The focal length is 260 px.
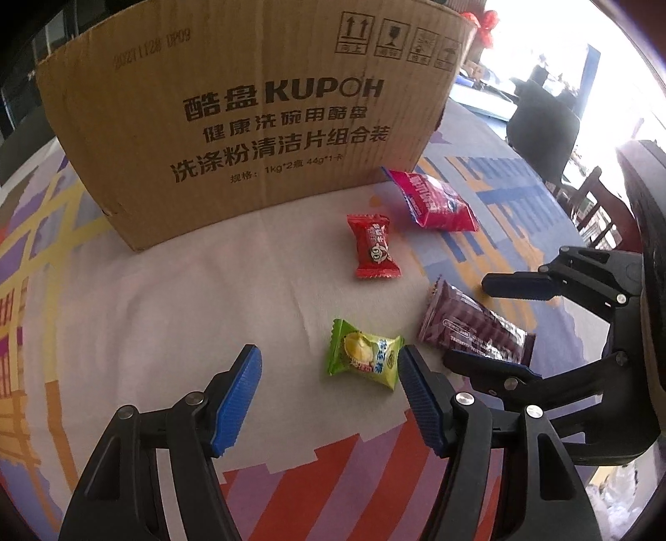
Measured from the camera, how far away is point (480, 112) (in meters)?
1.929

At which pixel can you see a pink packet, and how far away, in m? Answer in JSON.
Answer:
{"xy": [437, 200], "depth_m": 0.158}

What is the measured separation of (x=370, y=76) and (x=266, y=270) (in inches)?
4.97

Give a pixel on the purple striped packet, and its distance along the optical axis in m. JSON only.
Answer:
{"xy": [470, 329], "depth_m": 0.137}

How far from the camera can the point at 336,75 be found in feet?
0.312

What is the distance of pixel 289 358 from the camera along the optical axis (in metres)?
0.129

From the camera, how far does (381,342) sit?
125mm

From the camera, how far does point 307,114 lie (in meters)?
0.112

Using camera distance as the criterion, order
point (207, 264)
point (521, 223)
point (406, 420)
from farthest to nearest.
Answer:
1. point (521, 223)
2. point (207, 264)
3. point (406, 420)

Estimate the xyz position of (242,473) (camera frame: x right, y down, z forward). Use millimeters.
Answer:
(-45, 97, 98)

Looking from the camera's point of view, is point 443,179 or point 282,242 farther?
point 443,179

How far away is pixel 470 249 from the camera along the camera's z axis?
0.179 m

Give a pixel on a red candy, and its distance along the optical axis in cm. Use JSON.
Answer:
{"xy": [375, 246], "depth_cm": 14.9}

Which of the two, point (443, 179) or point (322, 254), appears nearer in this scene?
point (322, 254)

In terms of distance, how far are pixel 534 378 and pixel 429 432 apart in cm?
6.3

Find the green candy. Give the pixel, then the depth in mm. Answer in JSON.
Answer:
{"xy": [364, 360], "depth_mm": 118}

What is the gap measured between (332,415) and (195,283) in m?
0.109

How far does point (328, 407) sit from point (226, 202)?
133mm

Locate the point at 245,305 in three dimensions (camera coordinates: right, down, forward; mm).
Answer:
(-48, 13, 139)

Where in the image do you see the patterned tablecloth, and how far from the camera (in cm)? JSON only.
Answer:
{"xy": [187, 300], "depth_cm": 13.5}

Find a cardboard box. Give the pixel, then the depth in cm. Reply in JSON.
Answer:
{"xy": [250, 125], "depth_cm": 10.5}

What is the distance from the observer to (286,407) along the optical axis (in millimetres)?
118

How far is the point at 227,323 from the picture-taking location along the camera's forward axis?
0.133m
